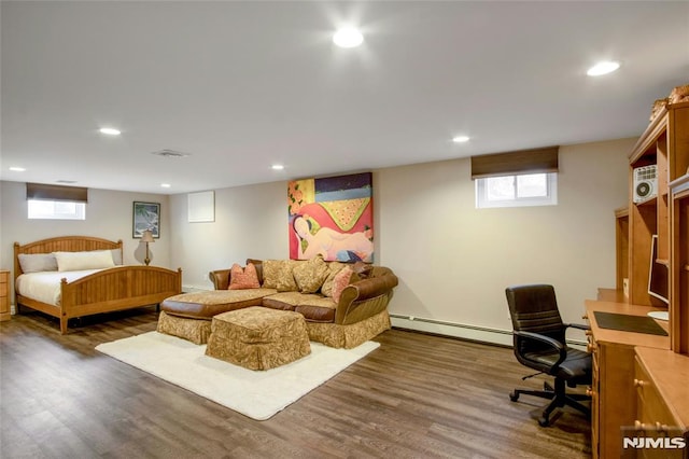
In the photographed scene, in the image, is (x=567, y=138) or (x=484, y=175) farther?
(x=484, y=175)

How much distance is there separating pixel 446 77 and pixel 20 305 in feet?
25.4

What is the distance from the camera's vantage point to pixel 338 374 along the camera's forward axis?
326 cm

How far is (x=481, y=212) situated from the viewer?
4117mm

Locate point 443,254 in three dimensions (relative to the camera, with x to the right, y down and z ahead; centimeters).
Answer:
(132, 34, 438)

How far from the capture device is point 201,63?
1.81 m

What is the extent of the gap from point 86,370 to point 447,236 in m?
4.37

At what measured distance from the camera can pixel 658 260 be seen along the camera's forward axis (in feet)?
6.62

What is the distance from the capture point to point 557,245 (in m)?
3.69

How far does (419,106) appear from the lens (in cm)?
248

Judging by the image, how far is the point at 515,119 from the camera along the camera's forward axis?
2.78 metres

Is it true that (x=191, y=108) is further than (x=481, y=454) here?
Yes

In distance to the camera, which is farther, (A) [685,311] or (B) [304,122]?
(B) [304,122]

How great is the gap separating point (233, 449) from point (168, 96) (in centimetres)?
240

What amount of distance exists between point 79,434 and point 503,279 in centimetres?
425

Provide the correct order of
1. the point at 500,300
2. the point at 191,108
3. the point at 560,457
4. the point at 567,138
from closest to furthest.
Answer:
the point at 560,457 < the point at 191,108 < the point at 567,138 < the point at 500,300

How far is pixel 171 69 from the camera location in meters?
1.88

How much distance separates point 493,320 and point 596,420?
2268mm

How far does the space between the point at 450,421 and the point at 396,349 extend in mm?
1516

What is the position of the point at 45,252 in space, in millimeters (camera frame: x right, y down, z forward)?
(-5569, 431, 6082)

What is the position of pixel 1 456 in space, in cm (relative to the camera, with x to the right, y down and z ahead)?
(-218, 144, 207)

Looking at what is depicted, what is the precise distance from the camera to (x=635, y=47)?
1.68 meters

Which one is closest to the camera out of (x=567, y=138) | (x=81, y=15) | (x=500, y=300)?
(x=81, y=15)
